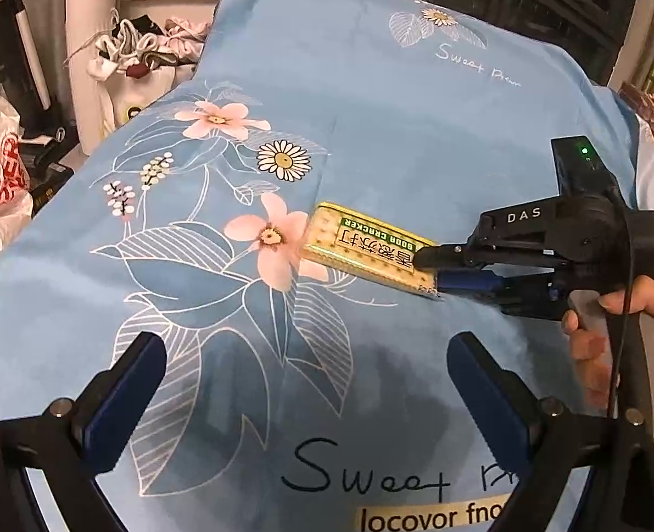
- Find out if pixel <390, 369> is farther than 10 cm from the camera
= Yes
